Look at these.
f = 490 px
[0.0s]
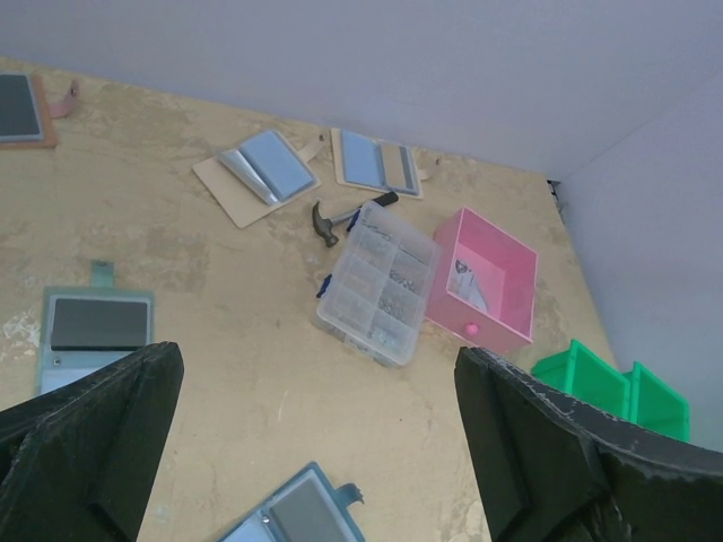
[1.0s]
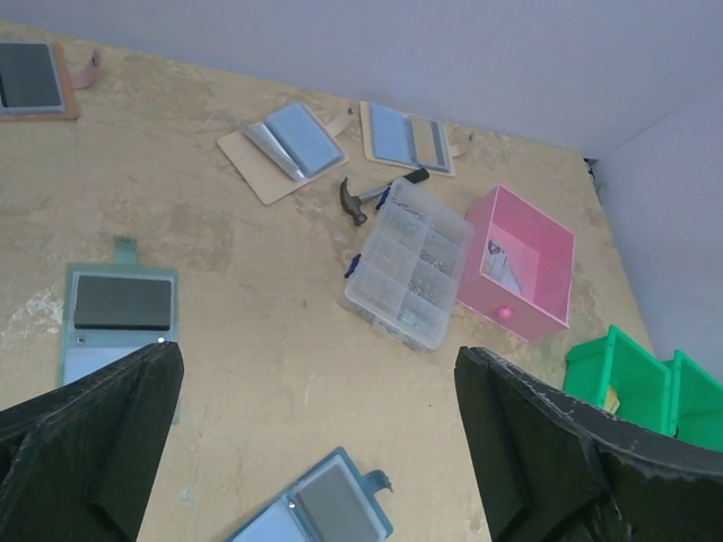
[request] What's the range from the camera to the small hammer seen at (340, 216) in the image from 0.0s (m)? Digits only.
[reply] 0.701
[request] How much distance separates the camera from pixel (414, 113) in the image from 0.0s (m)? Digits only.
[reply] 0.795
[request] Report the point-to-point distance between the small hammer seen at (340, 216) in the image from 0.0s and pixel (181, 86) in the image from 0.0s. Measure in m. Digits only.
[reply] 0.282
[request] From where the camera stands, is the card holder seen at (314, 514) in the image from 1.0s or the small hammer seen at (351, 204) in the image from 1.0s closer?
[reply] card holder
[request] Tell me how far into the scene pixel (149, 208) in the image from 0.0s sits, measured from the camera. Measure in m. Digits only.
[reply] 0.571
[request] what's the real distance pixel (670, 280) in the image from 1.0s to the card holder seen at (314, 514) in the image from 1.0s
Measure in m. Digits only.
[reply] 0.754
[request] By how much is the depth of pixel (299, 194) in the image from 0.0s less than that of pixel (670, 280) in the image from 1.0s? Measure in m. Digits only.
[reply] 0.191
